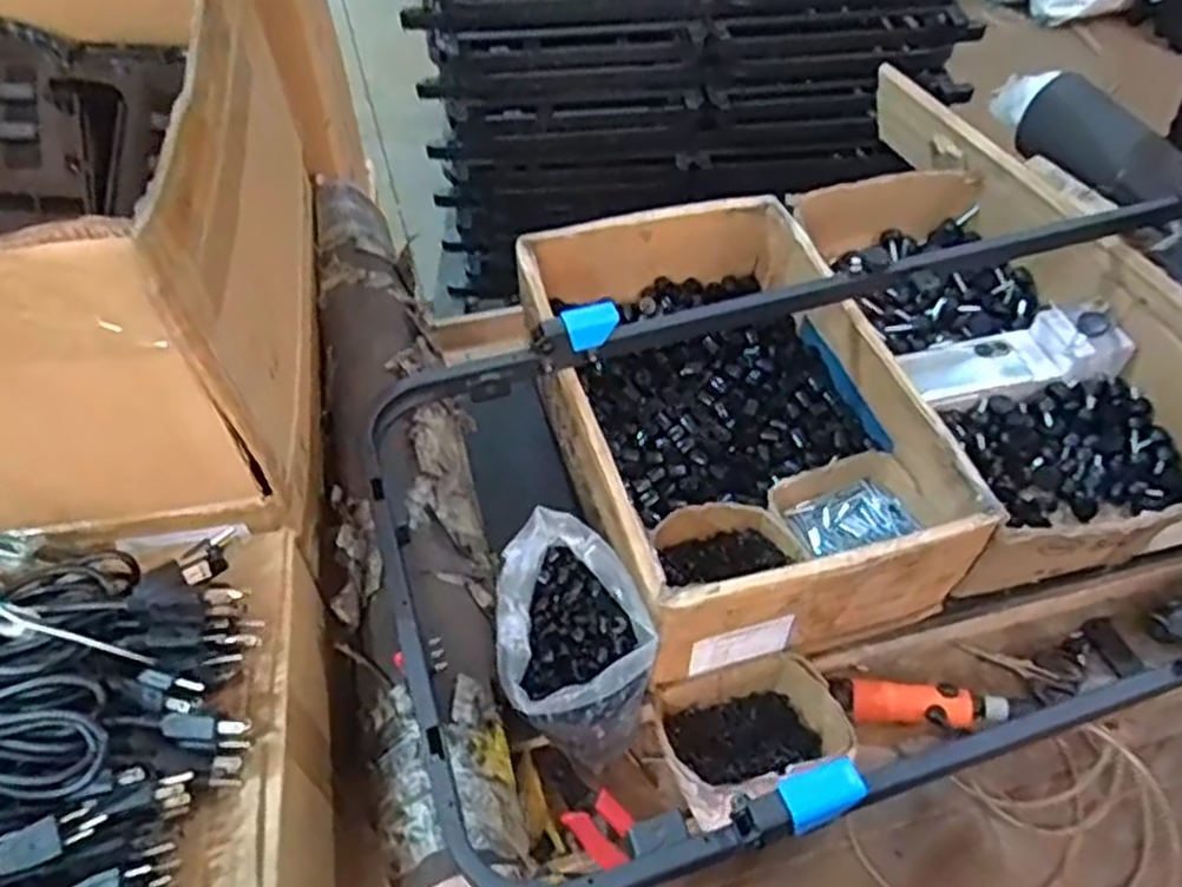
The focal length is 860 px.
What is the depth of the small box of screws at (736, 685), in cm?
80.8
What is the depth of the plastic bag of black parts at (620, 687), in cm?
79.2
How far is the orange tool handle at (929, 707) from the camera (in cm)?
87.0
